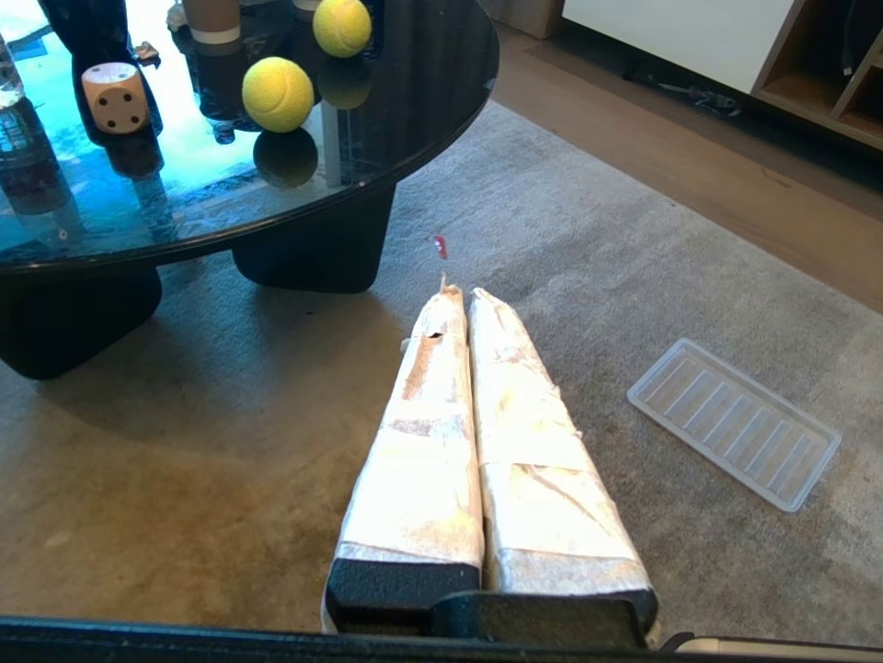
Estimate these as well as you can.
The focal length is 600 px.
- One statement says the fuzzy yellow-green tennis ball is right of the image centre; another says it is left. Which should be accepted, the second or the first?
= the second
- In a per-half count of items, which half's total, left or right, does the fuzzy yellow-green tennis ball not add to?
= right
